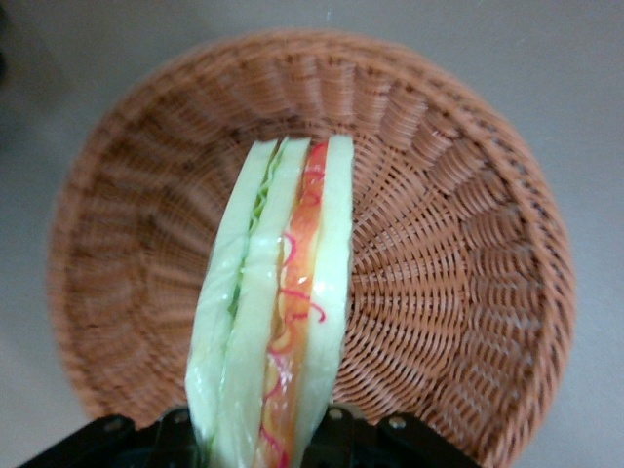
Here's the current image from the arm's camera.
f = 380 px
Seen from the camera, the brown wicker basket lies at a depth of twenty-four centimetres.
